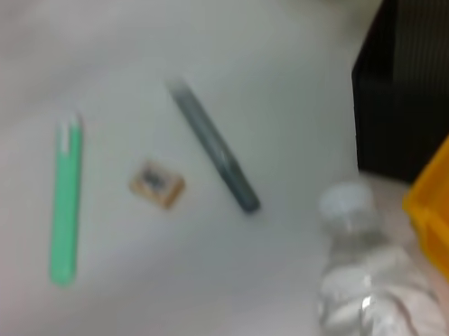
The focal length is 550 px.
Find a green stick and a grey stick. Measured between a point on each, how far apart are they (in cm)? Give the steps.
Green stick: at (64, 200), depth ≈ 36.8 cm
Grey stick: at (215, 150), depth ≈ 35.7 cm
Difference in the image plane ≈ 10.7 cm
Depth difference = 36.8 - 35.7 = 1.1 cm
Total distance = √(difference in the image plane² + depth difference²) = √(10.7² + 1.1²) = 10.8 cm
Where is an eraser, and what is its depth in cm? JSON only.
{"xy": [158, 182], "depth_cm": 35.4}
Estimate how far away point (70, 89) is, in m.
0.430
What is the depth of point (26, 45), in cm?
46.7
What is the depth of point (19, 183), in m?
0.394
